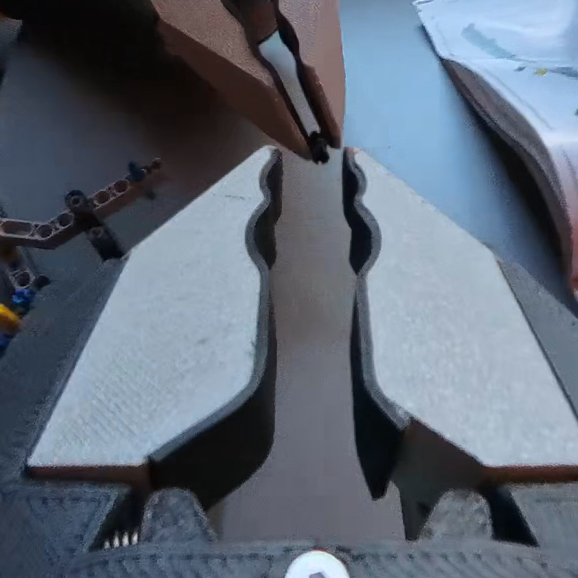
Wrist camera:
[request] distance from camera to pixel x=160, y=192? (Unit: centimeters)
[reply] 25.3
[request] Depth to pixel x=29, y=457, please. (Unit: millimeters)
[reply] 69
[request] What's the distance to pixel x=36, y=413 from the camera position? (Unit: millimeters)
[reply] 74
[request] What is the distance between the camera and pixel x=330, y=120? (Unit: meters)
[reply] 0.163
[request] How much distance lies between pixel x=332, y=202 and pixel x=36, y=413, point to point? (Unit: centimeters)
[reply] 17.5
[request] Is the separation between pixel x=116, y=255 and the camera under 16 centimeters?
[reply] No
